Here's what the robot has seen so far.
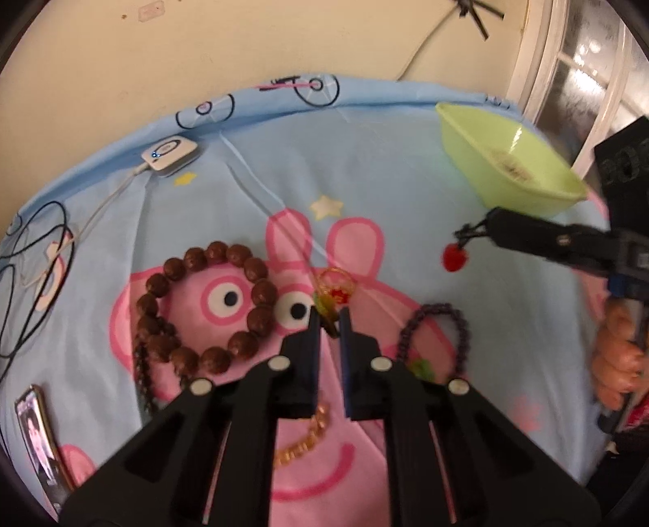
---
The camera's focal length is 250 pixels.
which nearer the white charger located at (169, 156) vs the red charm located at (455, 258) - the red charm
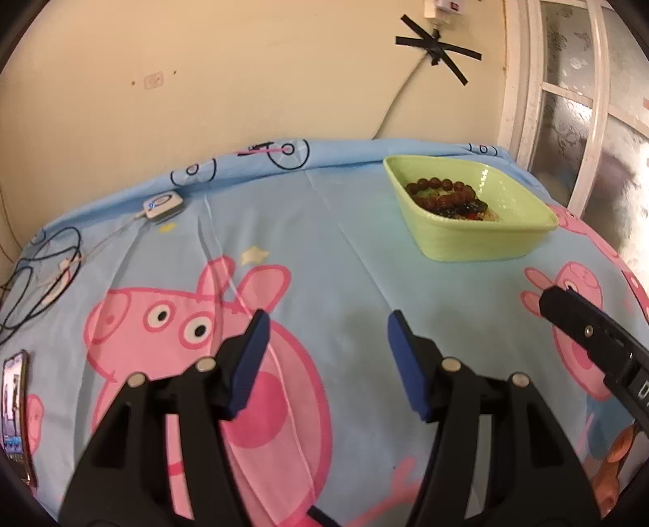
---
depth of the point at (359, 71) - 0.34 meters
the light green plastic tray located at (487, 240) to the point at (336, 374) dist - 0.16 meters
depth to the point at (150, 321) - 0.17 meters
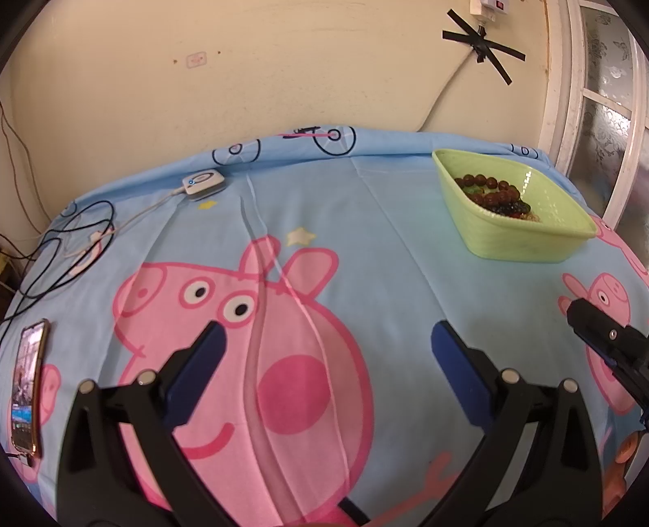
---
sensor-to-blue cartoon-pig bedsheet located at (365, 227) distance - 0.24 meters
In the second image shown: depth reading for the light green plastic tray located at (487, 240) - 0.18 meters
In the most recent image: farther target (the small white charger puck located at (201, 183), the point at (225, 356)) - the small white charger puck located at (201, 183)
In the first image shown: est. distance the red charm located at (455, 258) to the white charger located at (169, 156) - 0.30 meters
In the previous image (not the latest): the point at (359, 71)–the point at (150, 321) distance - 0.46 meters
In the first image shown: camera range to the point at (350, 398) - 0.07 meters
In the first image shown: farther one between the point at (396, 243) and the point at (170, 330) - the point at (396, 243)
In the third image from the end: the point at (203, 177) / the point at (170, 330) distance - 0.16 meters
